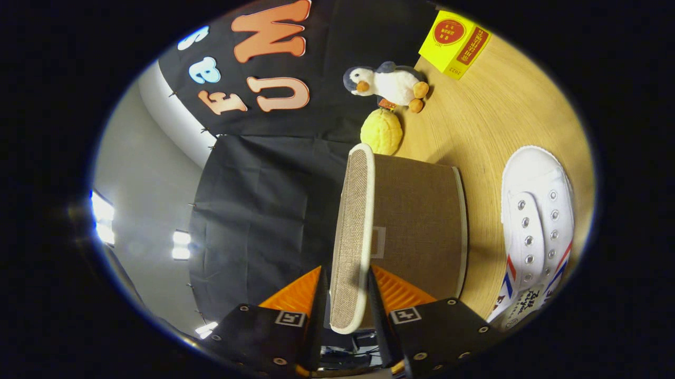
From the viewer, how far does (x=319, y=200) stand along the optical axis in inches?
43.44

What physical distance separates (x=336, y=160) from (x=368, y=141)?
646mm

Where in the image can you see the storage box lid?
[352, 237]

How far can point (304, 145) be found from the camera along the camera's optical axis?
1122 millimetres

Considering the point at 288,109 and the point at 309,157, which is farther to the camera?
the point at 309,157

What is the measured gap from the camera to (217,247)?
0.954 metres

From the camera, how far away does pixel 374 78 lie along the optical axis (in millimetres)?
333

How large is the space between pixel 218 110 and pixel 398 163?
1.233 m

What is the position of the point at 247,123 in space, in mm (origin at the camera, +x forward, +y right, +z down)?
(988, -681, -595)

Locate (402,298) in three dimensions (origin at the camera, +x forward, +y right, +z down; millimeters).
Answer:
(83, 36, 72)

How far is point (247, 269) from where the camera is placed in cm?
94.8

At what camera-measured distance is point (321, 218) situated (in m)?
1.078

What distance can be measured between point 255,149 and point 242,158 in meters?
0.130

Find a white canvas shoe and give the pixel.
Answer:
(535, 226)

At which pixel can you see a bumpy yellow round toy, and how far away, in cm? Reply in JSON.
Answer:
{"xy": [382, 131], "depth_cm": 45.4}

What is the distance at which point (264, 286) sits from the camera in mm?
933

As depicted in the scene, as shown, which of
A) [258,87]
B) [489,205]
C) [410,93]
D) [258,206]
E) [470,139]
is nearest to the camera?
[489,205]

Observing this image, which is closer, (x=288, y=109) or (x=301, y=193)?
(x=288, y=109)

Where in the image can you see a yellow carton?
[453, 45]

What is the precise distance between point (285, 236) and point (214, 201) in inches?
24.88

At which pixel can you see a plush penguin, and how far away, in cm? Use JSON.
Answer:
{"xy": [387, 84], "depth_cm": 33.2}

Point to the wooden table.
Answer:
[490, 131]

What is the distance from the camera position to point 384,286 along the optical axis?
0.102 meters
